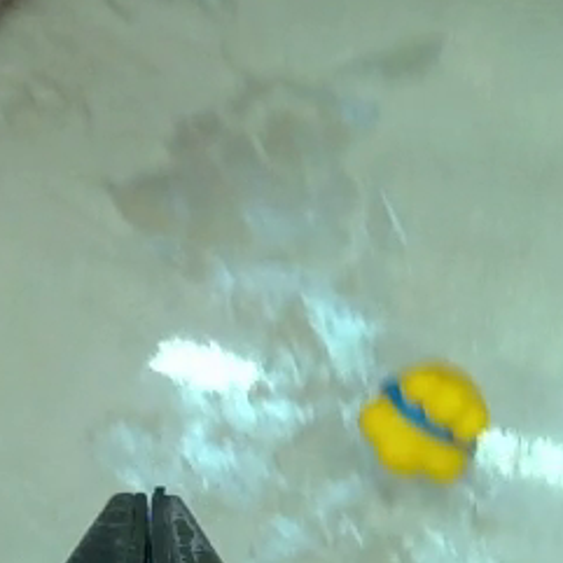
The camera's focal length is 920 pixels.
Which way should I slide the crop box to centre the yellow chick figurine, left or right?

right

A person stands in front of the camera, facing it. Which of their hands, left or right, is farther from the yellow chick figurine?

right

